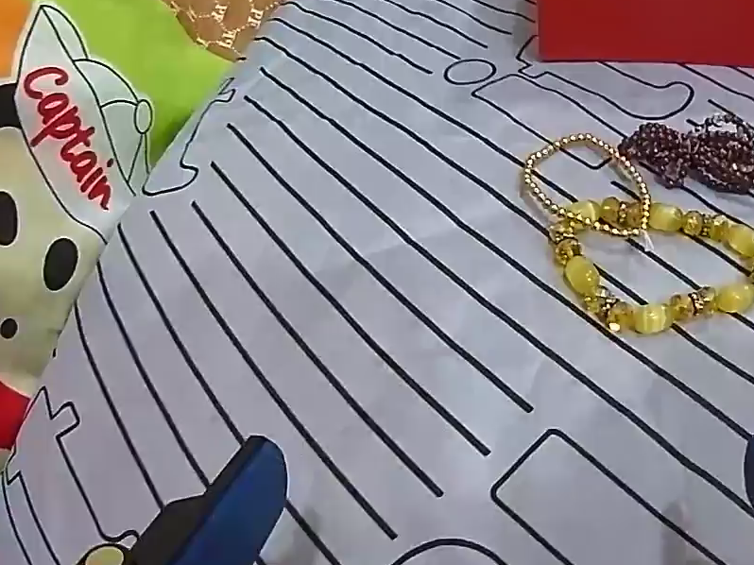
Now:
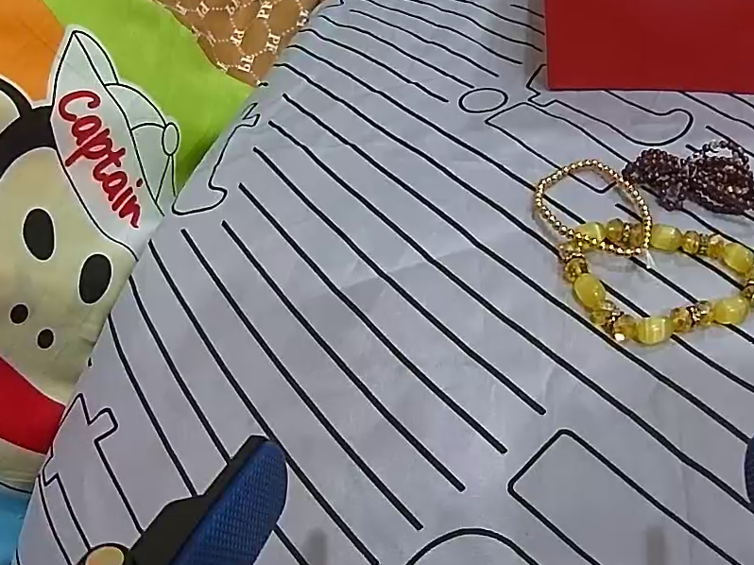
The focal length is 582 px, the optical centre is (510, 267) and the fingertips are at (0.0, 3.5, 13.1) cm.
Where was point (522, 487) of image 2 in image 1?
[506, 493]
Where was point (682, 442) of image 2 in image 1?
[680, 442]
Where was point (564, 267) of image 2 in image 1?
[555, 249]
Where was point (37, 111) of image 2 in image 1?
[1, 88]
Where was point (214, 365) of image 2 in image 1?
[179, 357]
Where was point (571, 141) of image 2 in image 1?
[563, 114]
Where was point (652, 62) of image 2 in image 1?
[650, 32]
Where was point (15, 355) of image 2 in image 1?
out of view
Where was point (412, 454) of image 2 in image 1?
[387, 456]
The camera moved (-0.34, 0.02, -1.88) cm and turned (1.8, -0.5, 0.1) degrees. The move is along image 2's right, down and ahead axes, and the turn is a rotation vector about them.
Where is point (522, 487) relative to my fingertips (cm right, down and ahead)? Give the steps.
In image 1: (506, 493)
Lens distortion: small
With the camera's turn undone = (506, 493) rotated by (-1.8, 0.5, -0.1) degrees = (511, 514)
Shift in y = 514 - 487 = 27 px
Pixels from centre = 514 - 267 = 247 px
Depth = (focal length * move down - pixels from centre * move ahead) / shift = (582 * 0.02 - 247 * (-1.88)) / 27 = (11.64 - (-464.36)) / 27 = 476 / 27 = 17.6 cm
Right of the camera: about 0.4 cm
Down from the camera: about 7.0 cm
Offset = (right, down, depth) - fingertips = (0.4, 7.0, 17.6) - (0.0, 3.5, 13.1) = (0.4, 3.5, 4.5) cm
Between the fingers? no
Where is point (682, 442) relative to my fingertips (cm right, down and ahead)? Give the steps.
In image 1: (680, 442)
Lens distortion: large, but it has little effect on this depth
With the camera's turn undone = (680, 442) rotated by (-1.8, 0.5, -0.1) degrees = (688, 462)
Shift in y = 462 - 442 = 20 px
Pixels from centre = 462 - 267 = 195 px
Depth = (focal length * move down - pixels from centre * move ahead) / shift = (582 * 0.02 - 195 * (-1.88)) / 20 = (11.64 - (-366.6)) / 20 = 378.24 / 20 = 18.9 cm
Right of the camera: about 6.0 cm
Down from the camera: about 6.1 cm
Offset = (right, down, depth) - fingertips = (6.0, 6.1, 18.9) - (0.0, 3.5, 13.1) = (6.0, 2.6, 5.8) cm
Between the fingers? no
